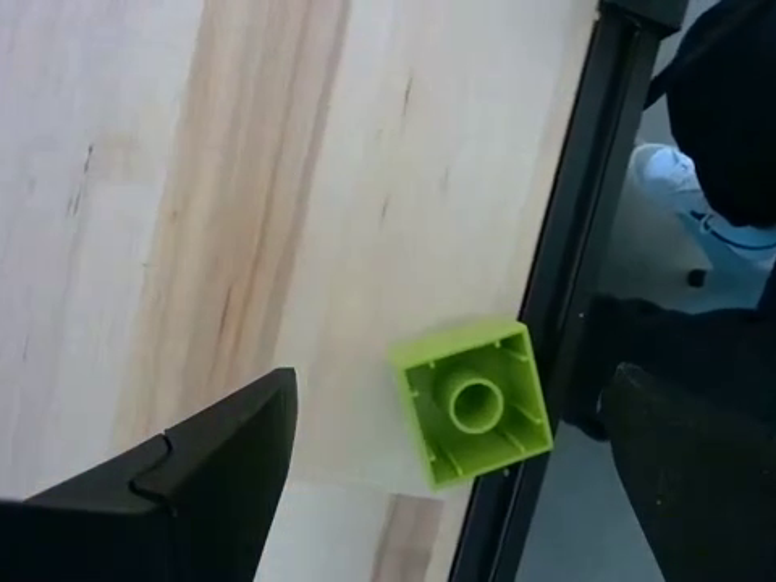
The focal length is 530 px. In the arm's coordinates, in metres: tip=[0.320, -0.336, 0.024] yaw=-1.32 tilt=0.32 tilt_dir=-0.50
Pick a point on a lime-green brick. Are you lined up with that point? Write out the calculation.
Lime-green brick: pixel (474, 401)
Going straight down, the gripper lands at: (424, 362)
Error right in the picture ≈ 0.011 m
Error up in the picture ≈ -0.009 m
Picture right, in the arm's axes = (cos(yaw), sin(yaw)) = (cos(-1.32), sin(-1.32)) = (0.248, -0.969)
Picture up, in the arm's axes = (-sin(yaw), cos(yaw)) = (0.969, 0.248)
Move = error right · picture right + error up · picture up = 0.011 · (0.248, -0.969) + (-0.009) · (0.969, 0.248) = (-0.006, -0.013) m
New position = tip + move = (0.320, -0.336) + (-0.006, -0.013) = (0.314, -0.349) m
Distance to move = √((-0.006)² + (-0.013)²) = 0.014 m
Lined up (within 0.02 m)? 0.014 < 0.02, so yes
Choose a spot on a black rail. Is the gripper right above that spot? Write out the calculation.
Black rail: pixel (560, 277)
Going straight down, the gripper lands at: (424, 362)
Error right in the picture ≈ 0.043 m
Error up in the picture ≈ 0.020 m
Picture right, in the arm's axes = (cos(yaw), sin(yaw)) = (cos(-1.32), sin(-1.32)) = (0.248, -0.969)
Picture up, in the arm's axes = (-sin(yaw), cos(yaw)) = (0.969, 0.248)
Move = error right · picture right + error up · picture up = 0.043 · (0.248, -0.969) + 0.020 · (0.969, 0.248) = (0.030, -0.037) m
New position = tip + move = (0.320, -0.336) + (0.030, -0.037) = (0.350, -0.373) m
Distance to move = √(0.030² + (-0.037)²) = 0.048 m
Lined up (within 0.02 m)? 0.048 ≥ 0.02, so no
